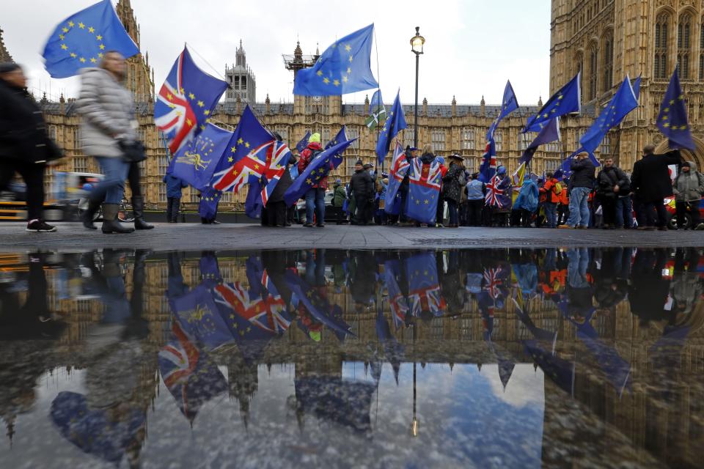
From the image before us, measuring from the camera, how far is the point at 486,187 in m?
11.6

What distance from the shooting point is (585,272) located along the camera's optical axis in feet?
8.40

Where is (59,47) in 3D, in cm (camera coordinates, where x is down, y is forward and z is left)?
(-258, 659, 403)

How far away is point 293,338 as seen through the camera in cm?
118

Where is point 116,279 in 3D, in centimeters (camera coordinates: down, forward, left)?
(20, 213, 105)

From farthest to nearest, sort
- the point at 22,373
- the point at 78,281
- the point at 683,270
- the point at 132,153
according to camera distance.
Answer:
1. the point at 132,153
2. the point at 683,270
3. the point at 78,281
4. the point at 22,373

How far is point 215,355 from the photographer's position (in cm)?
104

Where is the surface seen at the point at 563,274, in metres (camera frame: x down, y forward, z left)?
(0.21, 2.50, -1.10)

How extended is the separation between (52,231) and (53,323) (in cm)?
457

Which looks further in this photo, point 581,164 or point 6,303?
point 581,164

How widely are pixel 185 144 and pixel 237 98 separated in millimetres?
39291

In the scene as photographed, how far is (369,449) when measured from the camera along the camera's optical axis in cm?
64

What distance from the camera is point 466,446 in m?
0.65

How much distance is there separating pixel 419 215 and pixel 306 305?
776 centimetres

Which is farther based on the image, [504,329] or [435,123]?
[435,123]

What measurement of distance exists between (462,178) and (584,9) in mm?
45371

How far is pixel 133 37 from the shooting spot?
44594 mm

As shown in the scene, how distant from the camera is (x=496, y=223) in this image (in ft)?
41.8

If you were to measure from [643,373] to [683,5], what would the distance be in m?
49.0

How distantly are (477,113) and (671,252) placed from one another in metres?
41.0

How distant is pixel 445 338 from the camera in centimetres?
121

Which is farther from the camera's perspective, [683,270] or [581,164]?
[581,164]

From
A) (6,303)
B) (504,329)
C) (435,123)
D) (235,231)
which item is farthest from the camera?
(435,123)
